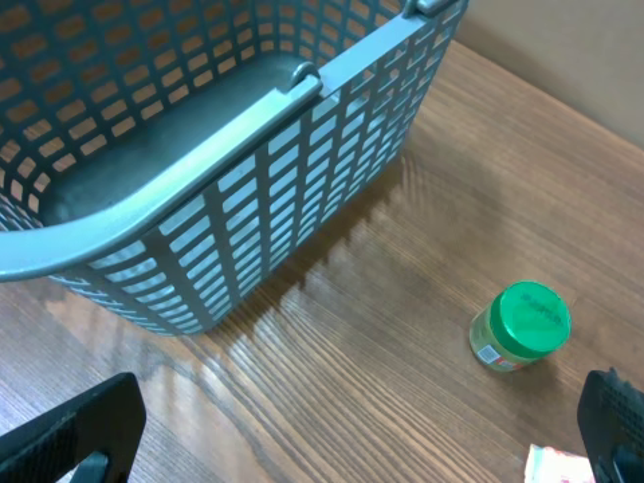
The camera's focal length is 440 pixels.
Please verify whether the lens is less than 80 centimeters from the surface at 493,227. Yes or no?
yes
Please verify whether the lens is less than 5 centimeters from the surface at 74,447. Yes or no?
no
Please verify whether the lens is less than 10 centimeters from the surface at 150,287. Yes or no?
no
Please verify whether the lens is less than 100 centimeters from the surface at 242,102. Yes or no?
yes
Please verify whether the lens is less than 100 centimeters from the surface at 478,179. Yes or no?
yes
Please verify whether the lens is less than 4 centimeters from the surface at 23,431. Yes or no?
no
